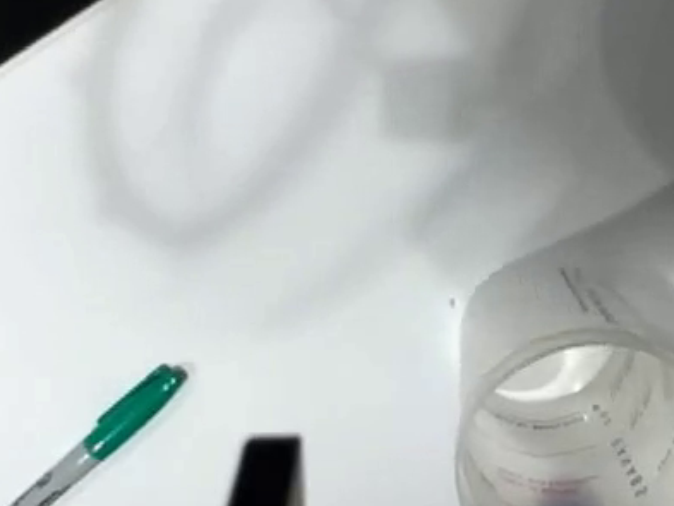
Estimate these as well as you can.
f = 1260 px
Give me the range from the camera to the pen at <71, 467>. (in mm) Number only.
546

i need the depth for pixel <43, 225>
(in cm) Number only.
50.8

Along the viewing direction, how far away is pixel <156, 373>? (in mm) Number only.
530

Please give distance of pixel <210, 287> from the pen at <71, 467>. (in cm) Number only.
10.4

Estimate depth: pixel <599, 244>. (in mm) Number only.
523

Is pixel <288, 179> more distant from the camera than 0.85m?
No.

